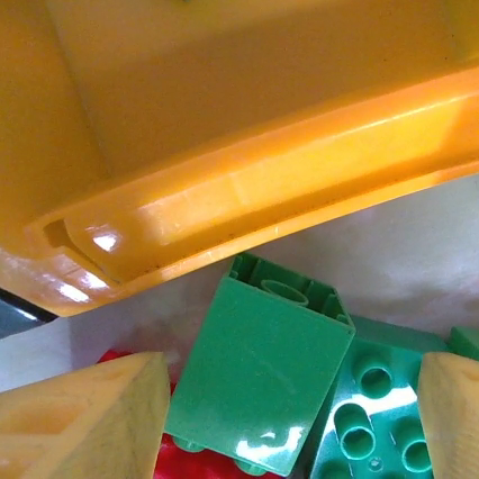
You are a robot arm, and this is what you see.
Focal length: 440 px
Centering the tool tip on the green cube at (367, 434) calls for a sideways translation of 0.019 m to the right.
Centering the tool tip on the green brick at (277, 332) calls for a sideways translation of 0.003 m to the left.
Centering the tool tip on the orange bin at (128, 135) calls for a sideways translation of 0.044 m to the left.
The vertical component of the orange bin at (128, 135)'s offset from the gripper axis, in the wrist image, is 0.033 m up.
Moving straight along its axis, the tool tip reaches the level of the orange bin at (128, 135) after 0.041 m.
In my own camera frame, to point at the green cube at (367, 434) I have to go down.
